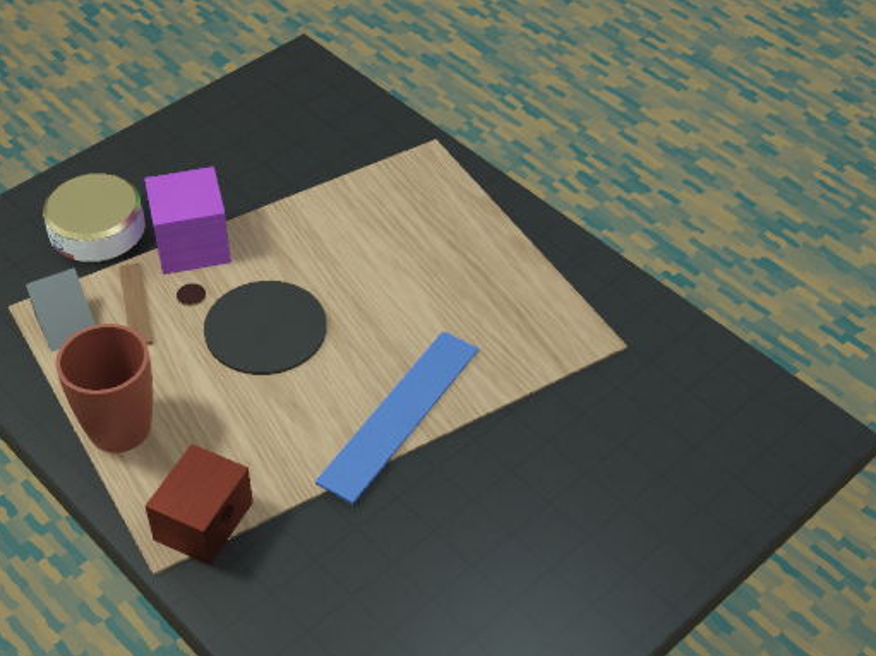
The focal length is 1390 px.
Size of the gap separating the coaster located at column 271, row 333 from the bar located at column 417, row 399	7.6 centimetres
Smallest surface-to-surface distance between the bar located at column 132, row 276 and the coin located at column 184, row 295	2.6 centimetres
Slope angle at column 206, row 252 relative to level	90°
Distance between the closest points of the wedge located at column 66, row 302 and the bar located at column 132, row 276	2.4 centimetres
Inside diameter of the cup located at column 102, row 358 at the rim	6.2 centimetres
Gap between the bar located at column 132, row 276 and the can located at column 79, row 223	1.4 centimetres
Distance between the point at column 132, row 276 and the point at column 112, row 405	20.5 centimetres
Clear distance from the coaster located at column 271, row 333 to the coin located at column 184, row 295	1.2 centimetres
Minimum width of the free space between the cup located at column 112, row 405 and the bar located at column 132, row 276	5.6 centimetres
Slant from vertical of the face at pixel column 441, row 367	90°
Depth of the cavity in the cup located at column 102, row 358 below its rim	8.0 centimetres
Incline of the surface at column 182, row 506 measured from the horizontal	0°
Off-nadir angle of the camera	42°
